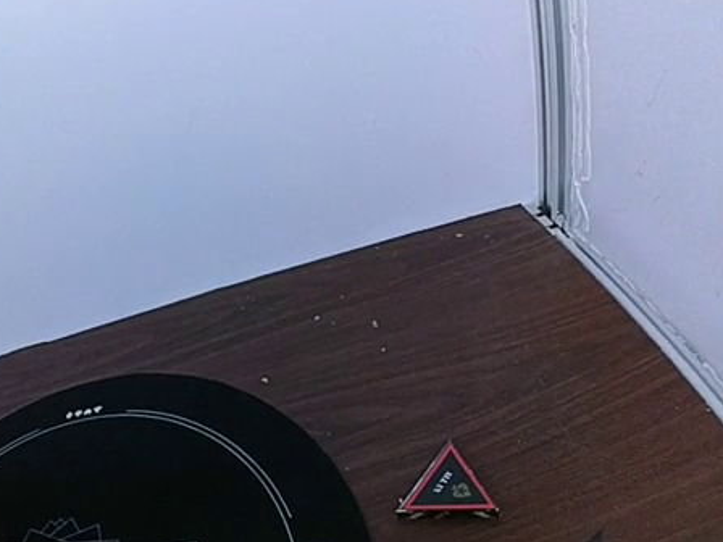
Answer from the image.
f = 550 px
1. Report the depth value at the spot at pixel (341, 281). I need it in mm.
Approximately 566 mm.
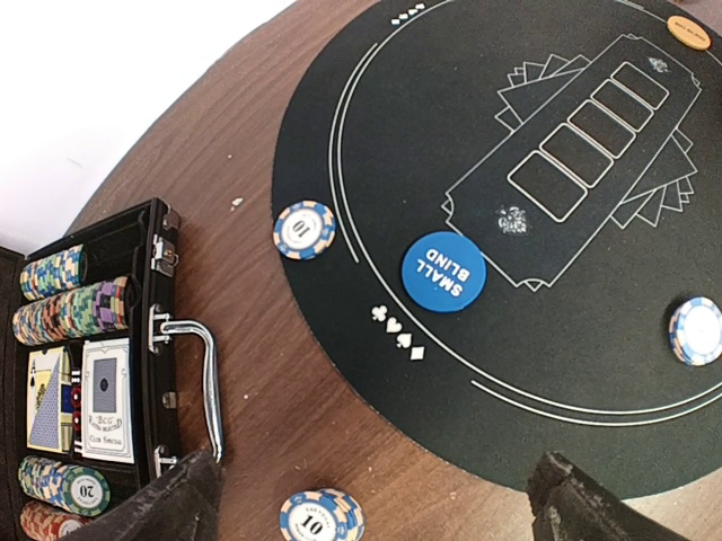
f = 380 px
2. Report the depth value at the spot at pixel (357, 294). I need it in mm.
Approximately 228 mm.
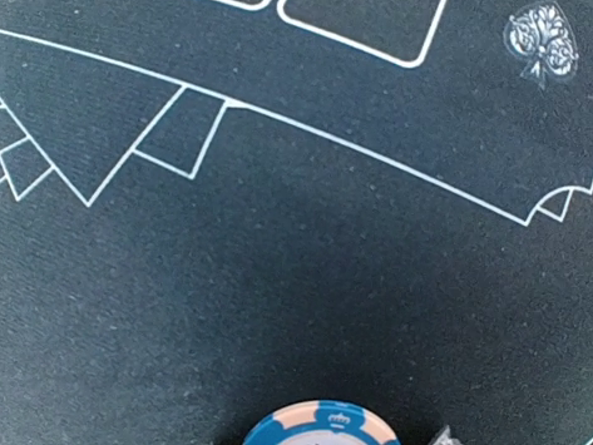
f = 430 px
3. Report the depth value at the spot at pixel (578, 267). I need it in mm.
Approximately 85 mm.
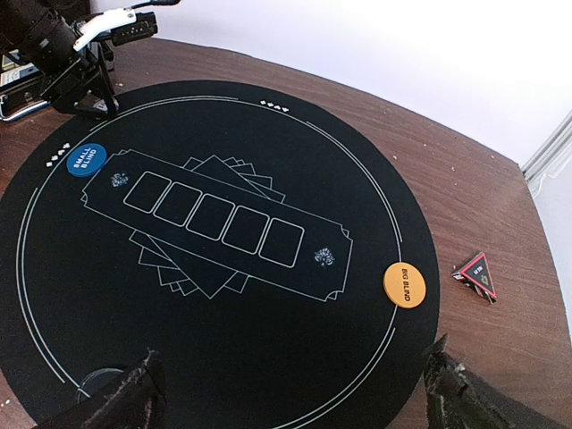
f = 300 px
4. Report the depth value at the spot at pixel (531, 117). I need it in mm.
Approximately 445 mm.
